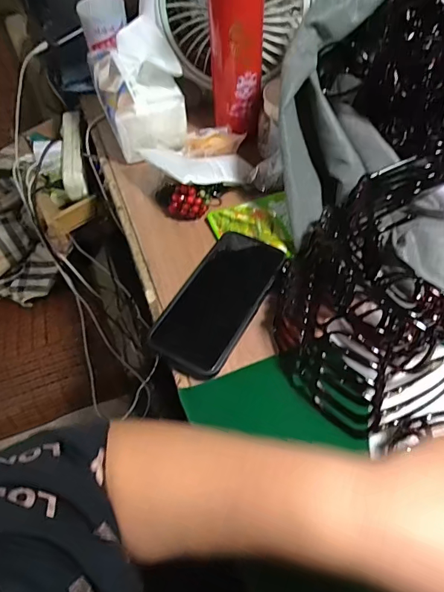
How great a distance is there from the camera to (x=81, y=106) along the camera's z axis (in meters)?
0.700

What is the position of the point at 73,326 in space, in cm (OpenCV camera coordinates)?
(-30.3, 6.2, 85.9)

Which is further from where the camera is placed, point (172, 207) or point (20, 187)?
point (20, 187)

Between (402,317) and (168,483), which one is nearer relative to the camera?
(168,483)

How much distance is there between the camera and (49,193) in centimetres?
68.5

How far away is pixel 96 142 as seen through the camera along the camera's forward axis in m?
0.620

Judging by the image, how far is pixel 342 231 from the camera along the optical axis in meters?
0.404

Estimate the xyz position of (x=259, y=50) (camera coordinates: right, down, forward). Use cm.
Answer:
(4.5, -29.9, 51.3)

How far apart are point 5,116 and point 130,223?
0.735 meters

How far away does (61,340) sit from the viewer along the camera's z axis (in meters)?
0.851

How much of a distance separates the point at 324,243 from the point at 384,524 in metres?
0.268

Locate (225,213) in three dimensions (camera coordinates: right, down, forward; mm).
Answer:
(5, -100, 507)

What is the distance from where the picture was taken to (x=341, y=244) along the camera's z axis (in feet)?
1.321

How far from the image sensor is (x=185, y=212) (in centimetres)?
49.8

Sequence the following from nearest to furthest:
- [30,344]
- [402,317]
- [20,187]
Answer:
[402,317], [20,187], [30,344]

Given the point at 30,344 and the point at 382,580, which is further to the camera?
the point at 30,344

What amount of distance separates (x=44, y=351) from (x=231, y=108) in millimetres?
587

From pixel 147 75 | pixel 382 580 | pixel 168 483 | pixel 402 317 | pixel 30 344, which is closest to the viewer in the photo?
pixel 382 580

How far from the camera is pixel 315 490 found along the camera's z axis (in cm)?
20.5

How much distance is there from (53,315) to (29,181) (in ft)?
1.019

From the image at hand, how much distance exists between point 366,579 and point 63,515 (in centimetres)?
14.7

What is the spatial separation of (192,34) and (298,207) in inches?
13.05

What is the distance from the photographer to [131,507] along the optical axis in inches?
9.40
